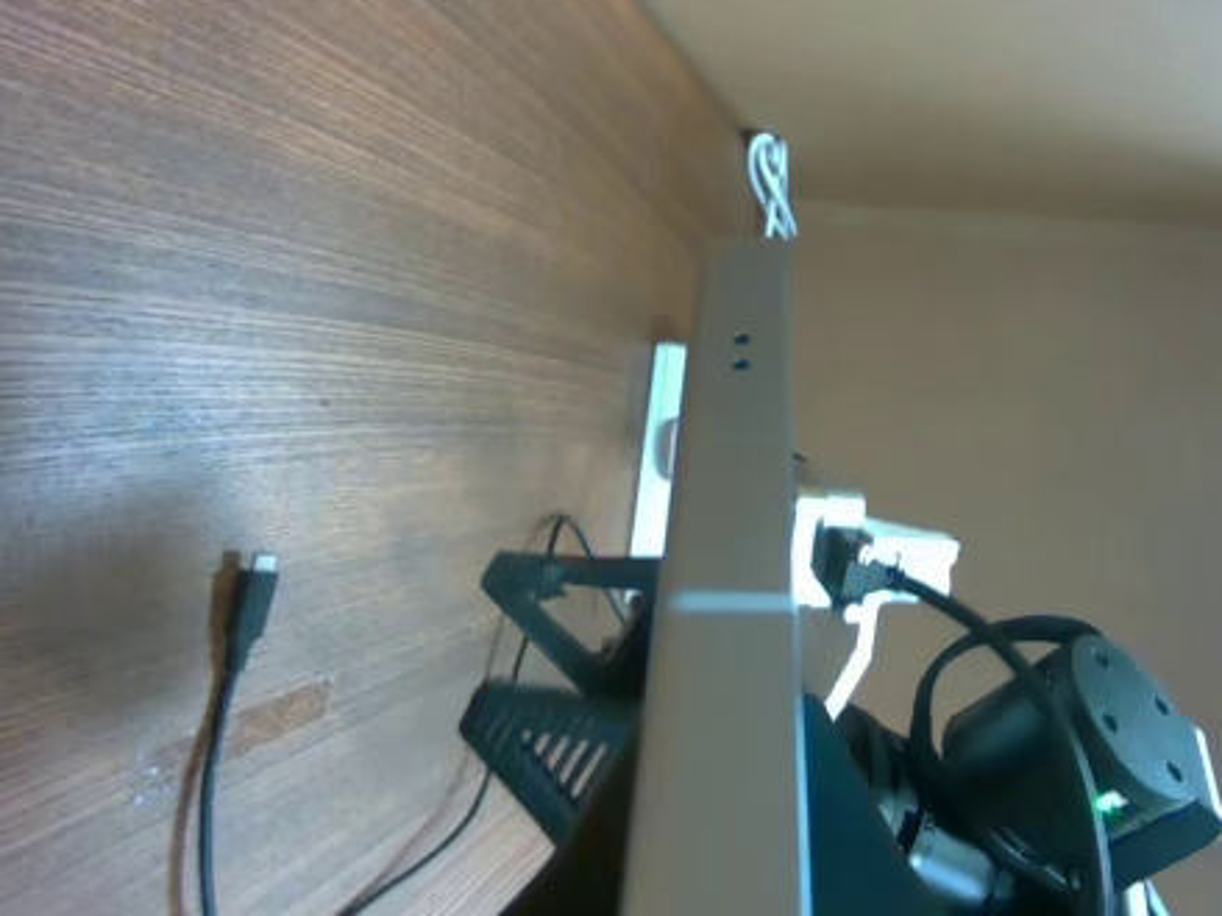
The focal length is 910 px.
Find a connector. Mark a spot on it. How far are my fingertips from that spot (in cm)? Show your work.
Where the fingertips would meet: at (727, 736), depth ≈ 9.5 cm
Connector: at (254, 586), depth ≈ 30.7 cm
Forward = object depth - fingertip depth = 30.7 - 9.5 = 21.2 cm
Right of the fingertips ≈ -16.4 cm
Down from the fingertips ≈ 2.4 cm
Total distance = sqrt(forward^2 + right^2 + down^2) = sqrt(21.2^2 + (-16.4)^2 + 2.4^2) = 26.9 cm
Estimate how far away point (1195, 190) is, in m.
0.865
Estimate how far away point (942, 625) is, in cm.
100.4
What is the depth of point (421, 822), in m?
0.436
